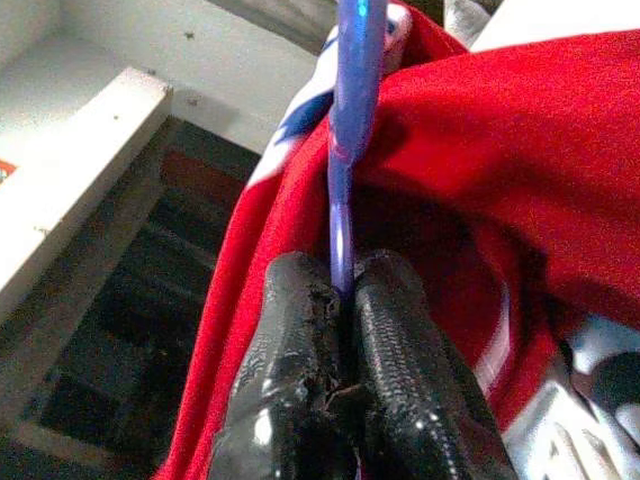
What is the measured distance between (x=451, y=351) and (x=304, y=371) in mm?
25

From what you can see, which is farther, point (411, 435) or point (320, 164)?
point (320, 164)

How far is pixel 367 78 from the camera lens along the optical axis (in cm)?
7.6

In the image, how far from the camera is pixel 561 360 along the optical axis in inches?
6.95

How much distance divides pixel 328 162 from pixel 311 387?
49mm

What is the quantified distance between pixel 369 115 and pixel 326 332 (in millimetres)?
39

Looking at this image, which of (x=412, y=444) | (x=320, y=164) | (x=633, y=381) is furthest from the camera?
(x=633, y=381)

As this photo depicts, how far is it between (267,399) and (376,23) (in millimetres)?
58

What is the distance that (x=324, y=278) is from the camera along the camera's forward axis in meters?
0.081

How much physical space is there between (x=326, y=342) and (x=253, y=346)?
1.1 cm

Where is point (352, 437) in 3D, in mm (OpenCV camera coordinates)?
(4, 27, 62)

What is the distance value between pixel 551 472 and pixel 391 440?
0.469ft

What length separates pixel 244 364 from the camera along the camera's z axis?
2.61 inches

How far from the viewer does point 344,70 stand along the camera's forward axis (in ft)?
0.238

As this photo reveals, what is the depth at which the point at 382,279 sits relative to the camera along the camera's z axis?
0.081 meters

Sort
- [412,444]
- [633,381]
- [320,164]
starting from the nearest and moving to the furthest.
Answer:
[412,444], [320,164], [633,381]

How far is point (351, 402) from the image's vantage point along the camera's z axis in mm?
62

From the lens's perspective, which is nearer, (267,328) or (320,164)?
(267,328)

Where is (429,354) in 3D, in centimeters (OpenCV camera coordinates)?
(1.5, 1.6, 6.4)

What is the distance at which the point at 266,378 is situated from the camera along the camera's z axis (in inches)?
2.39

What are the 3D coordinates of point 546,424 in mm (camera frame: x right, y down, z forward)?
(85, 69, 171)

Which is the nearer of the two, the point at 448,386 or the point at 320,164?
the point at 448,386

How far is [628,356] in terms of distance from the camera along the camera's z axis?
0.163 metres
